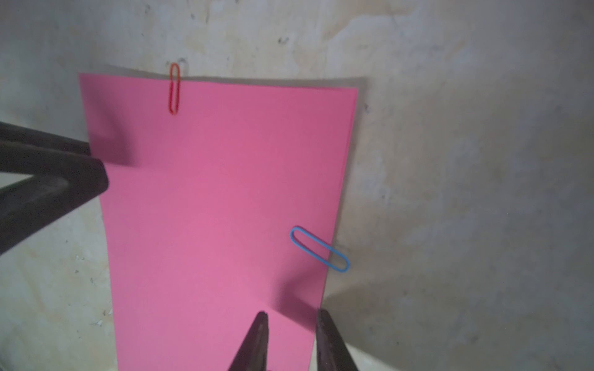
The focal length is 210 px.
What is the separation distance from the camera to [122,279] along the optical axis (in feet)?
0.458

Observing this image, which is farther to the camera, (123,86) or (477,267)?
(123,86)

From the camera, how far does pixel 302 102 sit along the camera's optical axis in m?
0.079

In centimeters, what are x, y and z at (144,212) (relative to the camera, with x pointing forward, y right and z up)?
(11.9, -8.5, -0.8)

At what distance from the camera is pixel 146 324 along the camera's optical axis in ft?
0.461

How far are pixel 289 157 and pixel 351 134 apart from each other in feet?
0.082

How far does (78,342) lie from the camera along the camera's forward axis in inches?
7.21

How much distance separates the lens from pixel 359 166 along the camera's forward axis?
0.077 metres

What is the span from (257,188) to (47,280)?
0.762 feet

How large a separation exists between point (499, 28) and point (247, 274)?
12.0 centimetres

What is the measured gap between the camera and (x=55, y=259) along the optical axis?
0.560ft

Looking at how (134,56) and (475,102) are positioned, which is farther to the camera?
(134,56)

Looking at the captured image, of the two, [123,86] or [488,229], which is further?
[123,86]

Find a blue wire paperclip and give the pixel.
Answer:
(320, 249)

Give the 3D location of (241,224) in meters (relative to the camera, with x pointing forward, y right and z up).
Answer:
(0.098, -0.025, -0.012)

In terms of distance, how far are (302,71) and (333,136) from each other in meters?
0.026

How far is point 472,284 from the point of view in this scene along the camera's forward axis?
2.78 inches

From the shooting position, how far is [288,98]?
0.264 feet
